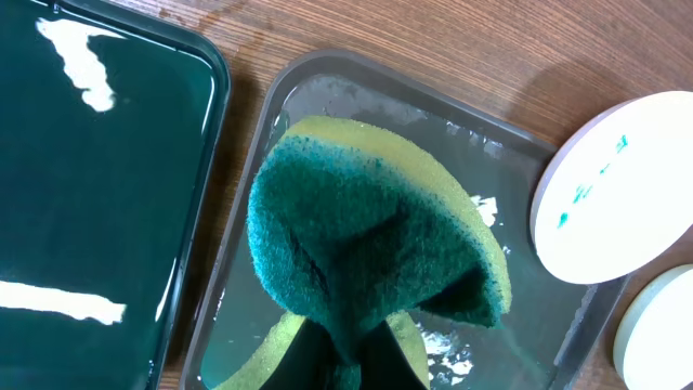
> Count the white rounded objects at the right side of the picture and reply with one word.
Two
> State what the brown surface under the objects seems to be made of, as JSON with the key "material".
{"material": "wood"}
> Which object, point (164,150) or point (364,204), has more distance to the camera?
Point (164,150)
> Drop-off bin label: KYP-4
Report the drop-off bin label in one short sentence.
The drop-off bin label is KYP-4.
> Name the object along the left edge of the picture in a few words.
A dark green tray
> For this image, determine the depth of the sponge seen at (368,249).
7.8 cm
